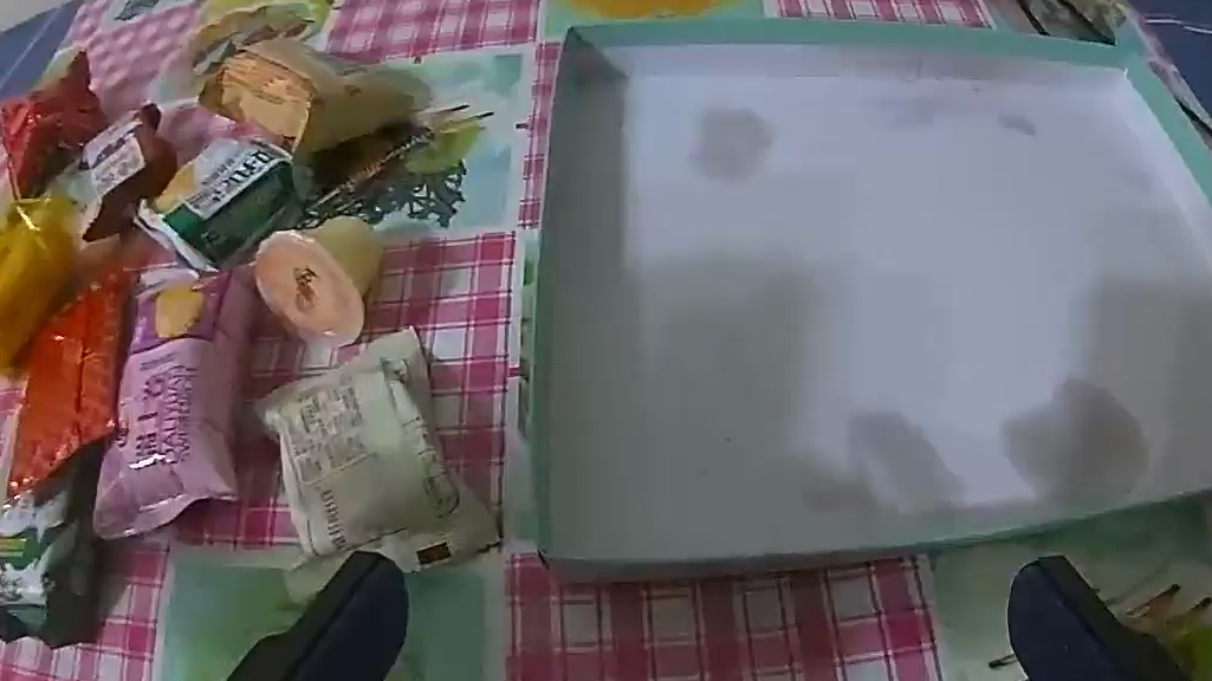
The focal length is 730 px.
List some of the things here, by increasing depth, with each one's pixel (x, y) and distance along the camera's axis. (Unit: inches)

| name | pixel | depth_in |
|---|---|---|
| purple snack packet | [170, 451] | 7.0 |
| beige snack packet | [362, 464] | 7.7 |
| green white snack packet | [234, 193] | 9.6 |
| beige snack packet | [287, 91] | 10.3 |

